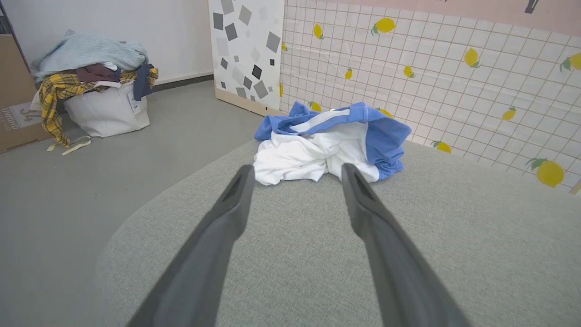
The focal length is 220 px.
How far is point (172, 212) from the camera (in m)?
0.28
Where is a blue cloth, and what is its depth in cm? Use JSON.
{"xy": [388, 132], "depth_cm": 28.9}
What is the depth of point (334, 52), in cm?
99.3
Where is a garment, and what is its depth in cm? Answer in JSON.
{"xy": [315, 141], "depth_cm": 32.6}
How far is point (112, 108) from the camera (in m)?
1.05
